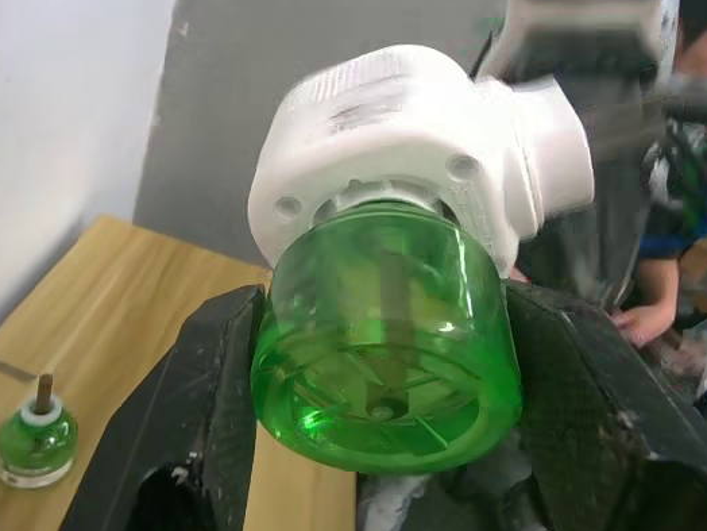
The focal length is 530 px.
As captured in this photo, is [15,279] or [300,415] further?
[15,279]

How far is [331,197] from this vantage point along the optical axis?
10.1 centimetres

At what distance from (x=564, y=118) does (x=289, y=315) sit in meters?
0.08

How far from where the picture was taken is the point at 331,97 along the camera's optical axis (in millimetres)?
109

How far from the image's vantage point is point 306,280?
0.09m

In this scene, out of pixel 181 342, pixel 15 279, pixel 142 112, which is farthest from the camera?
pixel 142 112

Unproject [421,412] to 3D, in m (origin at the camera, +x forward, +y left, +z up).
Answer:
(0.087, -0.011, -0.024)

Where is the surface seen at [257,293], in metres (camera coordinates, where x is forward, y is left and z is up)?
(0.091, 0.017, -0.005)

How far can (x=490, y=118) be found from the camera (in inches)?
4.26

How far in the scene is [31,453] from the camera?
309 millimetres

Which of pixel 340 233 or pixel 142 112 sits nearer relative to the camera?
pixel 340 233

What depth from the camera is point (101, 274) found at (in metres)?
0.47

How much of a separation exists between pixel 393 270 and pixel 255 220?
36mm

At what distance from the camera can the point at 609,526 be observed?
0.210ft

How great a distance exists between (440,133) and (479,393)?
4.4cm

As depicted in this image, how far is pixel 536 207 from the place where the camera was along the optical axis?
0.372ft

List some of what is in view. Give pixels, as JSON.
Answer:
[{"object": "clear green liquid bottle", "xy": [385, 338]}]

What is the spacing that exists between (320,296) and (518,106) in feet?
0.23
